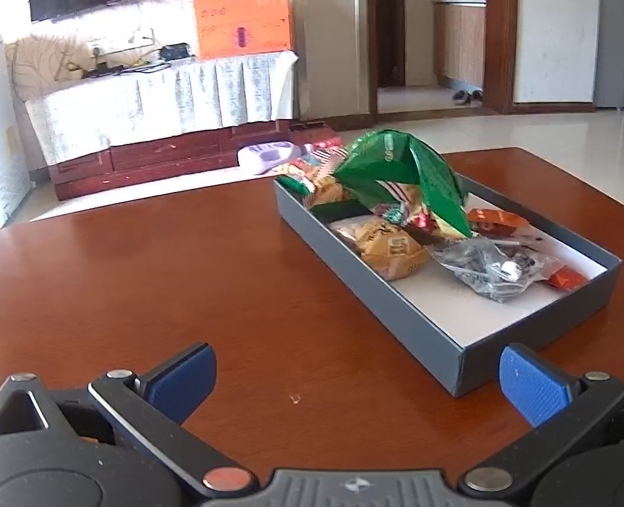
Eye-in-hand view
camera depth of the point at (341, 308) ... 0.33 m.
the point at (166, 111) to the point at (170, 97) straight line ... 0.07 m.
viewer distance to the point at (322, 54) ... 2.22 m.
farther from camera (the point at (608, 361) vs the point at (304, 319)) ... The point at (304, 319).
front-most of the point at (403, 78), the point at (166, 111) ... The point at (166, 111).
the point at (170, 97) camera distance ... 1.79 m.
